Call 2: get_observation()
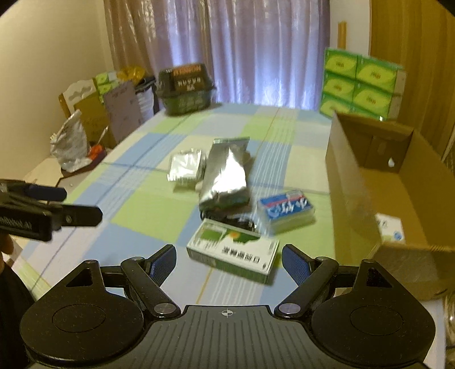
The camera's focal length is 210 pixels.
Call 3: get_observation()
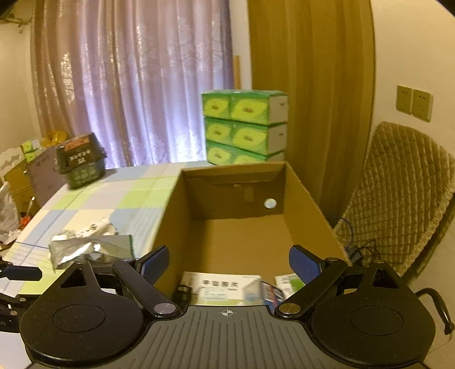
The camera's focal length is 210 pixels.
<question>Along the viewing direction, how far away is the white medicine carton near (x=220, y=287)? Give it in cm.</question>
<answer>29 centimetres</answer>
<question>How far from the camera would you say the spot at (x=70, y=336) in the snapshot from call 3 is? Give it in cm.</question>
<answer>3 centimetres</answer>
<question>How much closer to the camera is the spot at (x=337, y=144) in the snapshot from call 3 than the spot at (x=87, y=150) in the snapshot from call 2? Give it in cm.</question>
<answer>29 centimetres</answer>
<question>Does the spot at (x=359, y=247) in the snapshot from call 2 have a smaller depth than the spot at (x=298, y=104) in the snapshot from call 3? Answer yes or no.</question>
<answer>yes</answer>
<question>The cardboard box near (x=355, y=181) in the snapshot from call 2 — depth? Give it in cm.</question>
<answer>22 centimetres</answer>
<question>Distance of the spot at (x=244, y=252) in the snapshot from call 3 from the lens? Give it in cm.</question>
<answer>38 centimetres</answer>
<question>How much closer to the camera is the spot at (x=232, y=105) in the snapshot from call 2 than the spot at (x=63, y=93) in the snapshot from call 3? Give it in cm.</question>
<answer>48 centimetres</answer>
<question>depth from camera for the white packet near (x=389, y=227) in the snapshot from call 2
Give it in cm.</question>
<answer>26 centimetres</answer>
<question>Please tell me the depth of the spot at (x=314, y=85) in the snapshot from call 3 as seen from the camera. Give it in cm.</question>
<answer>61 centimetres</answer>
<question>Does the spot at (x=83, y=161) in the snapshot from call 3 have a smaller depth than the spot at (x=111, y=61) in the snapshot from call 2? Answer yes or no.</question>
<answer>yes</answer>
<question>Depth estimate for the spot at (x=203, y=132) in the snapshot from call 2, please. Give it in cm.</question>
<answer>58 centimetres</answer>
